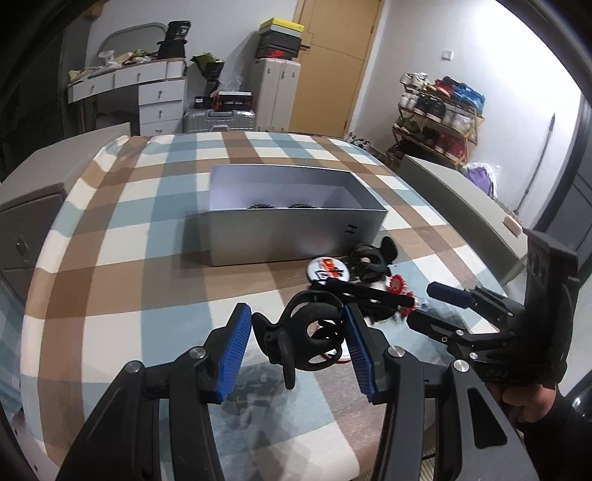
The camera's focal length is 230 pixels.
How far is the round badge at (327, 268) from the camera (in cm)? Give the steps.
Actual size: about 4.3 cm
Endpoints: (306, 269), (347, 268)
Apparent size = sqrt((347 - 306)^2 + (269 - 268)^2) = 41 px
Distance = focal length * actual size / apparent size = 230 * 4.3 / 41 = 24.1 cm
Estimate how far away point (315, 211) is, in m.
0.201
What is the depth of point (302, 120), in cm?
209.8
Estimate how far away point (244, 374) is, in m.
0.146
